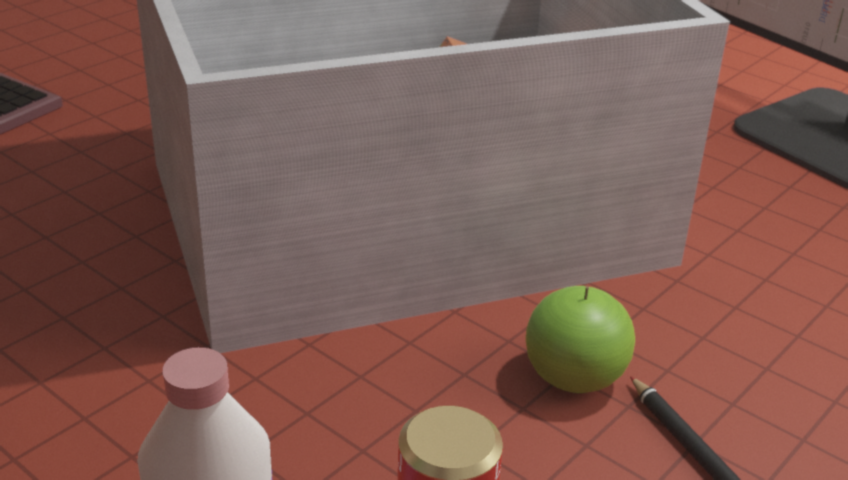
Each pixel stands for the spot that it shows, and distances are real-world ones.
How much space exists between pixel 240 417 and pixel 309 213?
257mm

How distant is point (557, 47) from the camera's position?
0.759 meters

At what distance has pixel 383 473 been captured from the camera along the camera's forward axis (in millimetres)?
706

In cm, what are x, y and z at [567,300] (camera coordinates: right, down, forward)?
(10.0, 4.2, 75.4)

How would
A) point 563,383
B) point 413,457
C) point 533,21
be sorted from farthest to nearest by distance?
point 533,21 > point 563,383 > point 413,457

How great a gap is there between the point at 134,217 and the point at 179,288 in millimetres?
120

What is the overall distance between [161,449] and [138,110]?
0.677 meters

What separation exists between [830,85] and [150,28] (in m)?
0.783

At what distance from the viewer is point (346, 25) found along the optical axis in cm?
101.2

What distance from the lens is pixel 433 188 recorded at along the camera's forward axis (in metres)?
0.788

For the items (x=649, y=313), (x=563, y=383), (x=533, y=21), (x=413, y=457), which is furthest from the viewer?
(x=533, y=21)

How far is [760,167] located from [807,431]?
38.3cm

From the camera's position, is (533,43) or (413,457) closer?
(413,457)

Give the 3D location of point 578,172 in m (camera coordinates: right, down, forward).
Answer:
(0.119, -0.052, 0.827)

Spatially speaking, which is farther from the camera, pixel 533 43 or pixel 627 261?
pixel 627 261

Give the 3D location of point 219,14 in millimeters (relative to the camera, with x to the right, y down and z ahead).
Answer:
(-183, -202, 964)

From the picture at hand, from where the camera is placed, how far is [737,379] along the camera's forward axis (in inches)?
31.37

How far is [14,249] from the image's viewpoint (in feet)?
2.977

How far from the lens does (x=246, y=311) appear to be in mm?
790

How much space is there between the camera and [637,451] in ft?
2.396

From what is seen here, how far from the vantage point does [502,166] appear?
79.9cm

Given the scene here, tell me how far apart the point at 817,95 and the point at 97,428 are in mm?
851
